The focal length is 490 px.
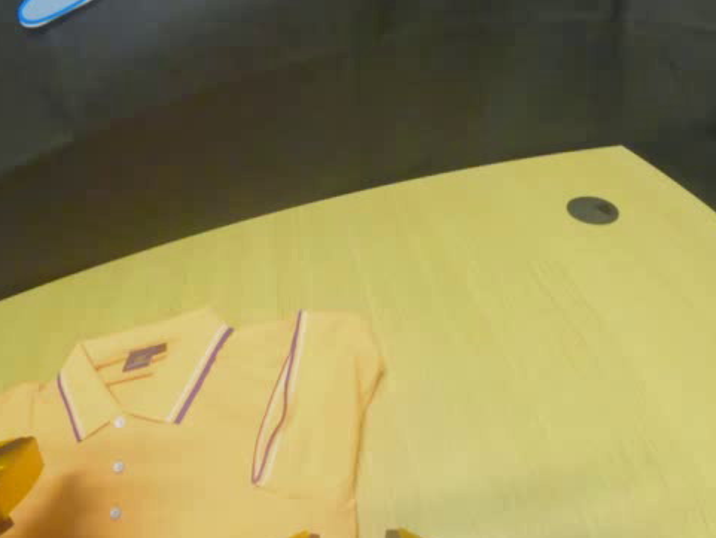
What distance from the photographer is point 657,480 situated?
0.225 meters

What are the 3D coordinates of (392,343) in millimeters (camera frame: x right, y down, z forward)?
(28, 68, 381)

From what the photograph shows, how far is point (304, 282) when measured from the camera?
483 mm

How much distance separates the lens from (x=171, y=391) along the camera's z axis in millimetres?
370

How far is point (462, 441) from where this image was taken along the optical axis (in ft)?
0.940

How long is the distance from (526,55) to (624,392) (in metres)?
0.479

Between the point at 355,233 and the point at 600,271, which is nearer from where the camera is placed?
the point at 600,271

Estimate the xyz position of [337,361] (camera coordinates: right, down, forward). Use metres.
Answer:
(-0.016, 0.078, 0.352)

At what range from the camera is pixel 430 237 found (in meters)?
0.507

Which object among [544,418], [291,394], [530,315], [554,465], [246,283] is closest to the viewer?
[554,465]

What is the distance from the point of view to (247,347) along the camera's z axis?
40.4 centimetres

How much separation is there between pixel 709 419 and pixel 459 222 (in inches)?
13.60

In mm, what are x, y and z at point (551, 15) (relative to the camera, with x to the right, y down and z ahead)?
(245, -380, 502)

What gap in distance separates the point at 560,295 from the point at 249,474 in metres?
0.300

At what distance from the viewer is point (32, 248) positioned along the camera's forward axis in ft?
1.898

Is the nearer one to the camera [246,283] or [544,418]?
[544,418]

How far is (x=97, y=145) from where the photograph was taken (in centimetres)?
52.2

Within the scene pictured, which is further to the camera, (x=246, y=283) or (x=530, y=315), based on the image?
(x=246, y=283)

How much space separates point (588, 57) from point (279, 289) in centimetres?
52.9

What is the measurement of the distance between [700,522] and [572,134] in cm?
57.8

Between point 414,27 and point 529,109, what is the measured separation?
0.196 meters

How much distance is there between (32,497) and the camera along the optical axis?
11.37 inches

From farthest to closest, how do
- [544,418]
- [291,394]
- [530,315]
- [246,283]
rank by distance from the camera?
[246,283] > [530,315] > [291,394] > [544,418]
